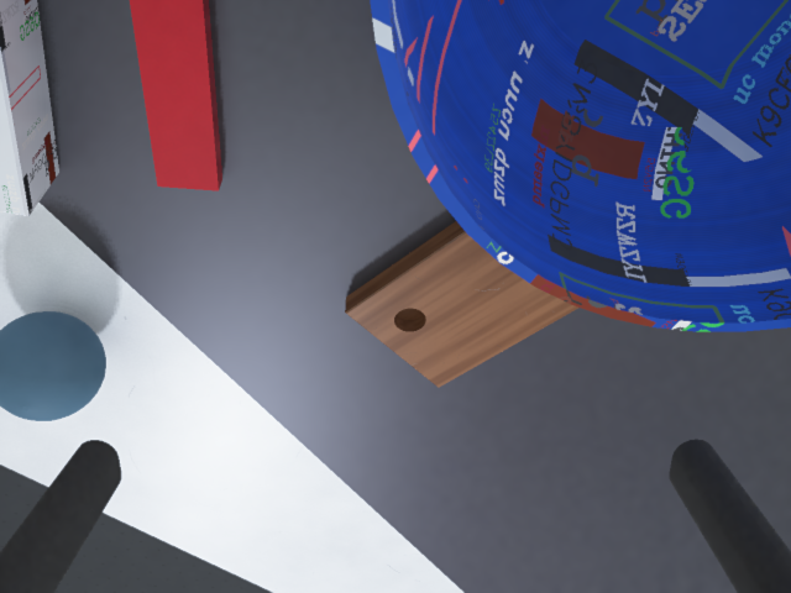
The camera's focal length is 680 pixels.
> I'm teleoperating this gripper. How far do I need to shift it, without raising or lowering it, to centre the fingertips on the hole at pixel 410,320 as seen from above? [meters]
0.057
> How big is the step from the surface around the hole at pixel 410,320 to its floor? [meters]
0.006
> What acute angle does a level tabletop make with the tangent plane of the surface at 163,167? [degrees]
0
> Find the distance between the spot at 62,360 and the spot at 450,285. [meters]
0.136
